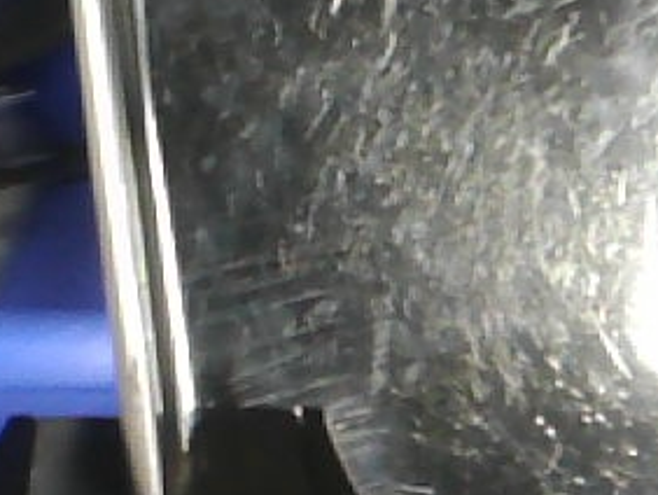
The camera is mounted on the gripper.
In this image, the depth of the tray near (474, 232) is roughly 6.3 in.
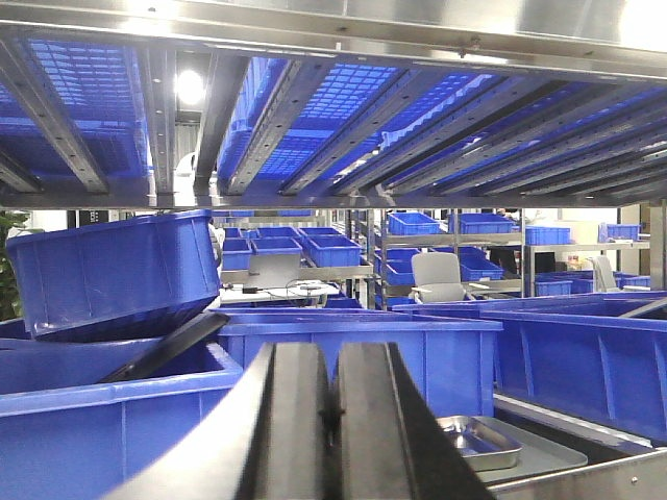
In this image, the depth of the small silver tray near (479, 439) is roughly 29.7 in.
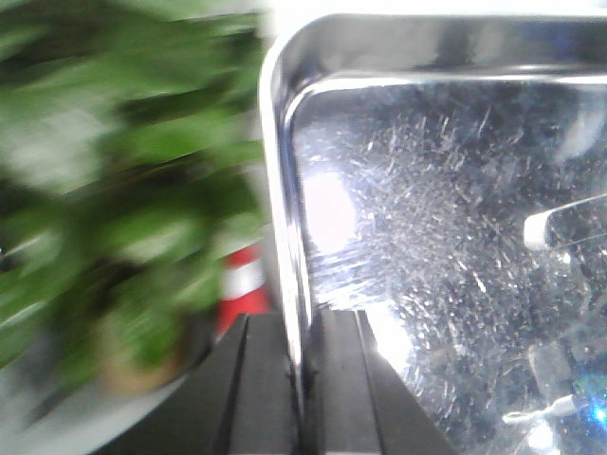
In this image, the depth of the silver tray near (455, 237) is roughly 6.1 in.
